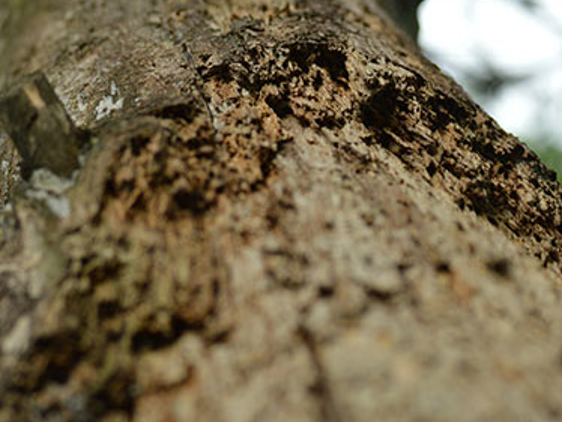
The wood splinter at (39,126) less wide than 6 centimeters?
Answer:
yes
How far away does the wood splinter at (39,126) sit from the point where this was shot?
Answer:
I'd estimate 39.0 centimeters.
